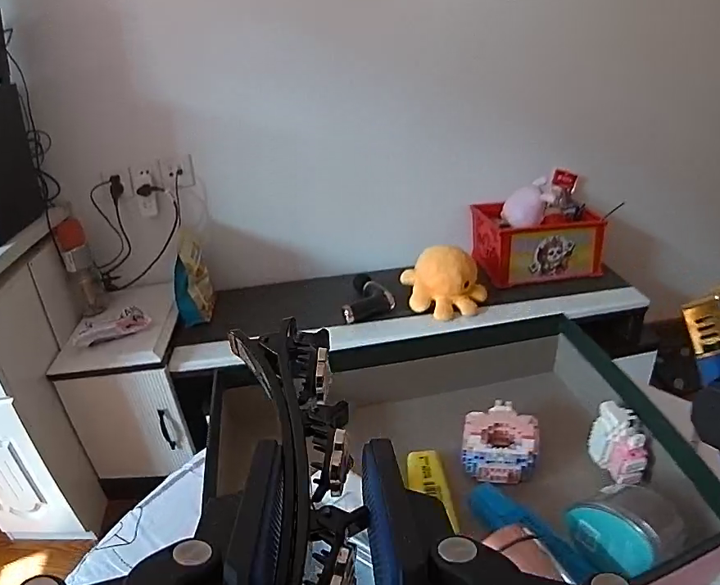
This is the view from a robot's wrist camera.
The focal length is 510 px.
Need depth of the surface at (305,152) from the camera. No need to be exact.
Roughly 126 centimeters.
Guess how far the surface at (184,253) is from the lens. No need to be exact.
Somewhere near 116 centimeters.
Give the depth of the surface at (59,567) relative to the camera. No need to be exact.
Roughly 95 centimeters.
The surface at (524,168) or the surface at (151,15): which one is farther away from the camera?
The surface at (524,168) sits farther back.
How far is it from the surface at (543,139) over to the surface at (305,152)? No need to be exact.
67 centimeters
